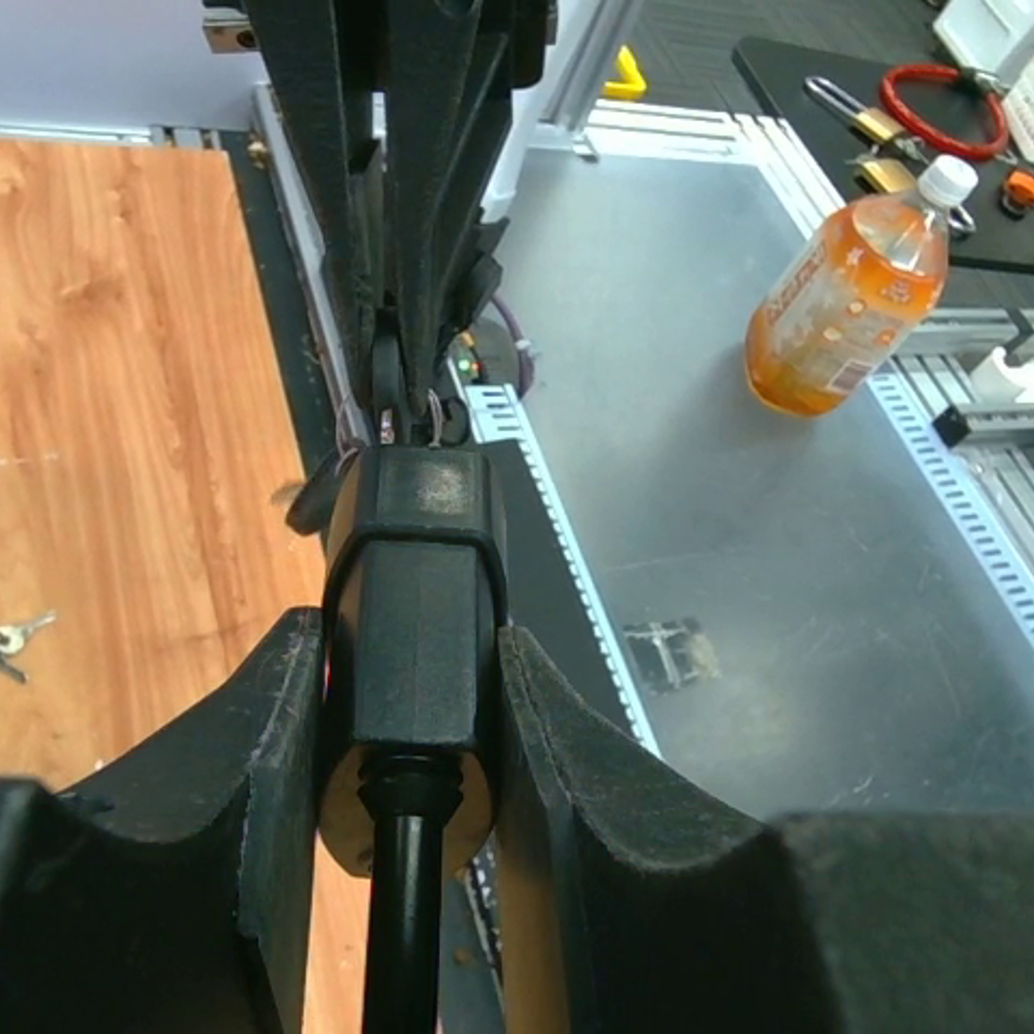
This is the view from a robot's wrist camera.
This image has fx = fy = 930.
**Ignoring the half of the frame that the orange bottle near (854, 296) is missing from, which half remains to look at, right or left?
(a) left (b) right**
(b)

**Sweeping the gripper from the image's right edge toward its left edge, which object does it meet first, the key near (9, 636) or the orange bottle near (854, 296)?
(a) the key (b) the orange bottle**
(b)

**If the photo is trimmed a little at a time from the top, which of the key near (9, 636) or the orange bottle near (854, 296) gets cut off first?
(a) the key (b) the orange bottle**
(b)

